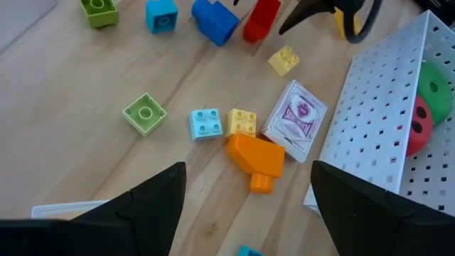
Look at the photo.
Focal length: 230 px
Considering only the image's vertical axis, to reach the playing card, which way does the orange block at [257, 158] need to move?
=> up
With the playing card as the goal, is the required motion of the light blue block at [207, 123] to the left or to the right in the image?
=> right
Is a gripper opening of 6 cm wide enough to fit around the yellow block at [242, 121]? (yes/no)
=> yes
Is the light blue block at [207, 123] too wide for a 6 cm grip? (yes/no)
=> no
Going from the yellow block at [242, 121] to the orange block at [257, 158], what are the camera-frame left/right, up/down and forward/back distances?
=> right by 1.7 cm, then down by 4.2 cm, then back by 1.8 cm
